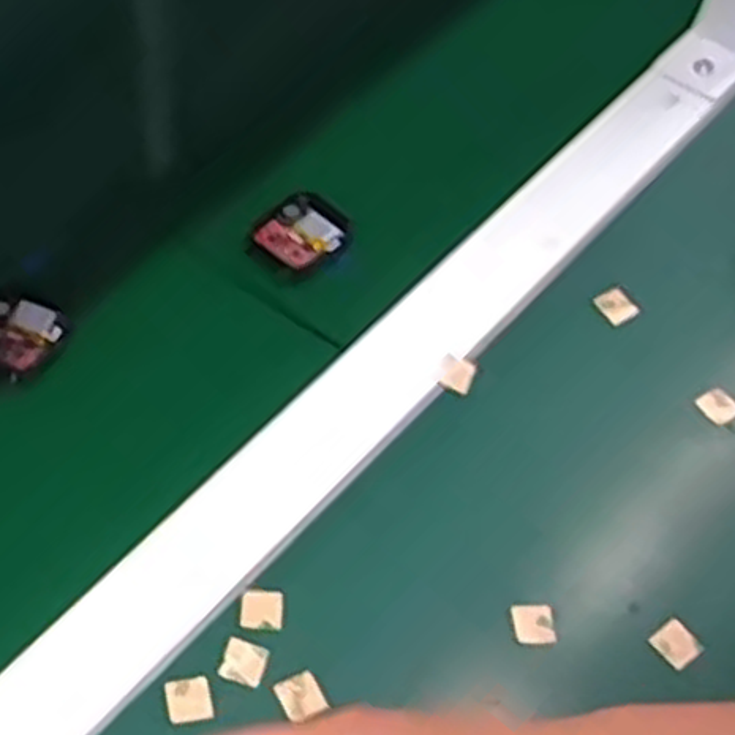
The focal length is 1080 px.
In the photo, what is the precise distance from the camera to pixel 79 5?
0.901 meters

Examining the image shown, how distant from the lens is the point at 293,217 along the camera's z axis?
1.707 ft

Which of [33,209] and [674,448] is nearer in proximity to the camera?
[674,448]

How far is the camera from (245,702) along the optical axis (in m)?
0.384

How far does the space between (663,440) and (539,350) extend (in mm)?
67

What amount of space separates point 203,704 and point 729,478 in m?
0.252

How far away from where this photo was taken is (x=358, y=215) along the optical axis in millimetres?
948

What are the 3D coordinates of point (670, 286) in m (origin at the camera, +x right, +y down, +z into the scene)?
(0.141, -0.036, 0.530)

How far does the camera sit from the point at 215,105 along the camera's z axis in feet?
3.043

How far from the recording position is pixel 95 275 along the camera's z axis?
0.914 m

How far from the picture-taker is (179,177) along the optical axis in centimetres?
95.6

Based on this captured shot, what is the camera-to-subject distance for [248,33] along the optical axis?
0.888 metres

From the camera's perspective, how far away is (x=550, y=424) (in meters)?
0.506

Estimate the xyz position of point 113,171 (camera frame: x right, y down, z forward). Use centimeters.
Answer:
(-22.3, -17.0, 94.5)

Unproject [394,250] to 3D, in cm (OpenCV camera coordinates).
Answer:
(2.1, -9.9, 95.1)

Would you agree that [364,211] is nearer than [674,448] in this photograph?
No

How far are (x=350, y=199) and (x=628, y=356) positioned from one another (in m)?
0.478

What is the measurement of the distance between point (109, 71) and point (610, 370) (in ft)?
1.977

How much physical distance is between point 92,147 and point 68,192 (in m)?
0.048

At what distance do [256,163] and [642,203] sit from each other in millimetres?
445
